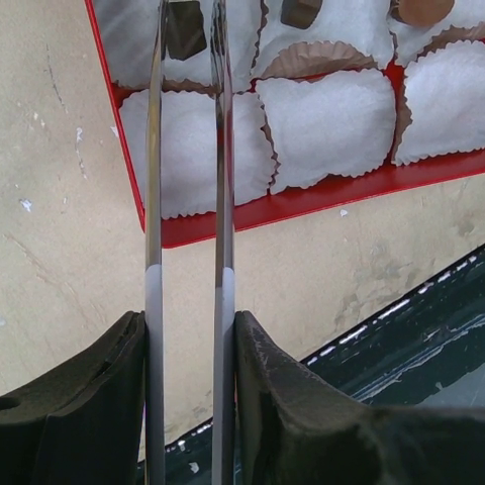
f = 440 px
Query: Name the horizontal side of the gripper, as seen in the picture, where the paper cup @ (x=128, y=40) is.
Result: left
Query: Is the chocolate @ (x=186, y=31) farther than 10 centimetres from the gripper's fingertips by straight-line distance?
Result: yes
